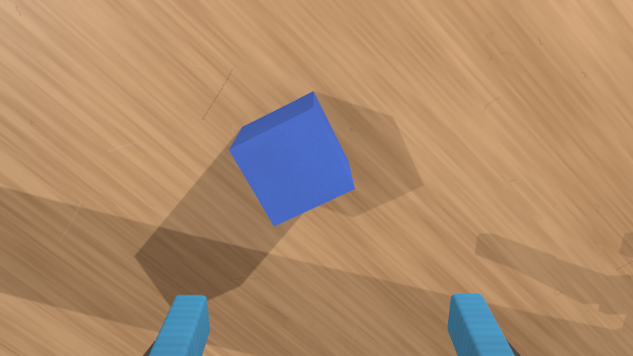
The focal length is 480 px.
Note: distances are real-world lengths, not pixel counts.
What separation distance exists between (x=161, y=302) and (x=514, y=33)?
228mm

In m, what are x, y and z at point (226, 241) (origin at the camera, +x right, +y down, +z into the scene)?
(-0.048, 0.034, 0.254)

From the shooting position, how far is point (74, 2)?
8.38 inches

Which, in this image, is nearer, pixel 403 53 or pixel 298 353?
pixel 403 53

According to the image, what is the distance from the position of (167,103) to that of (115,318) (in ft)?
0.426

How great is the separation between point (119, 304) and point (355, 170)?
0.152m

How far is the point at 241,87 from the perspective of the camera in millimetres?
226

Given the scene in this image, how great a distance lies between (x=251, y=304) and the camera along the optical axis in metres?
0.267

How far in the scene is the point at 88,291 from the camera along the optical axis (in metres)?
0.263

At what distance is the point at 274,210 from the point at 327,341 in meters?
0.111

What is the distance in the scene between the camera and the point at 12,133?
0.764 ft

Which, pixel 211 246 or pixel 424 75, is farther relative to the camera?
pixel 211 246

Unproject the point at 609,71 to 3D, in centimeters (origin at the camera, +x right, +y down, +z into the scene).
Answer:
(13.8, -5.0, 22.5)

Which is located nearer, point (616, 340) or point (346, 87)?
point (346, 87)

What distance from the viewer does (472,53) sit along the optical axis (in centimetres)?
22.2

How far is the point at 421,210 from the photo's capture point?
0.815ft

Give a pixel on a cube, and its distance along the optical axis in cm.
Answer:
[293,159], 19.8 cm

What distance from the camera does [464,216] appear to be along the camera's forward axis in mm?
250
